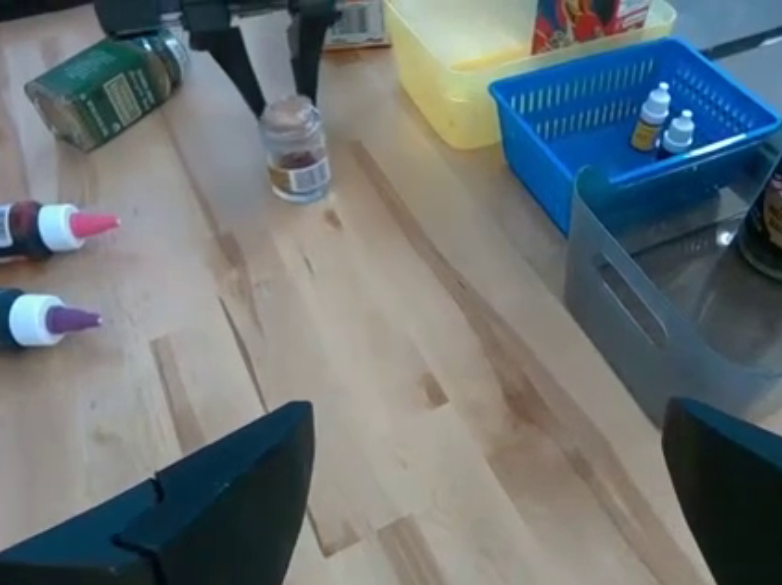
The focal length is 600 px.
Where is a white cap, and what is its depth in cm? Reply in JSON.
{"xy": [655, 112], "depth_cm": 40.4}
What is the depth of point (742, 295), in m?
0.359
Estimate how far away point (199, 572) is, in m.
0.067
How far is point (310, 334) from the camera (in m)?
0.338
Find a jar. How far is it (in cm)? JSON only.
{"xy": [291, 137], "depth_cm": 37.5}
